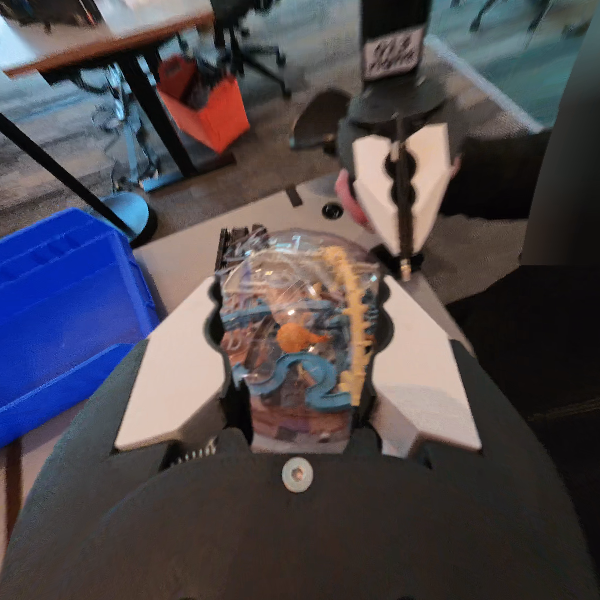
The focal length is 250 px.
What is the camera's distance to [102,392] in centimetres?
6.9

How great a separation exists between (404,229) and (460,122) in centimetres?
9.4

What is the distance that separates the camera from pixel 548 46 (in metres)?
1.681

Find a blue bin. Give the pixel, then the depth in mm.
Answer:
(65, 308), 385 mm

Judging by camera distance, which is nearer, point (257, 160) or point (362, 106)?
point (362, 106)

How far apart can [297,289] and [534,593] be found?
16.3cm

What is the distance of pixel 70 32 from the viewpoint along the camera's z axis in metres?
0.912

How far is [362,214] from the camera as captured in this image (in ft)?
0.732

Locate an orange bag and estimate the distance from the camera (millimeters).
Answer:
[207,107], 1318 millimeters

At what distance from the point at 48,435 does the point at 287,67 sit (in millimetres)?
2409

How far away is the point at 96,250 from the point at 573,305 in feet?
1.909

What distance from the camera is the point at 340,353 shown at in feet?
0.582

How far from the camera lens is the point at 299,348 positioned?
17.8 centimetres

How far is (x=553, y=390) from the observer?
0.236m

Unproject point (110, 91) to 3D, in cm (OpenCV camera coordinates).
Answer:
(-140.9, -154.6, 186.9)

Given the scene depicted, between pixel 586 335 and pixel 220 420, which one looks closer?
pixel 220 420

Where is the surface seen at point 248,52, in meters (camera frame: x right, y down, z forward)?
(-0.349, -1.668, 1.698)

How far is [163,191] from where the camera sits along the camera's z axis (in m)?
1.488

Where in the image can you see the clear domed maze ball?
[297,311]

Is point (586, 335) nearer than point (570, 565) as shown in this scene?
No
